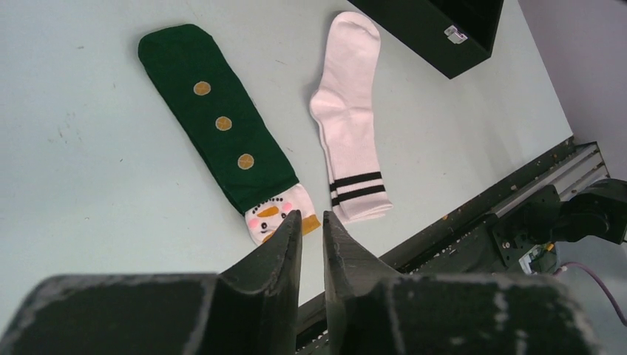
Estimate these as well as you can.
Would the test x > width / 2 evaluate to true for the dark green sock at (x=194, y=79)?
No
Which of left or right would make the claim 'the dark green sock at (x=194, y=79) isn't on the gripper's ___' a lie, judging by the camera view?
Left
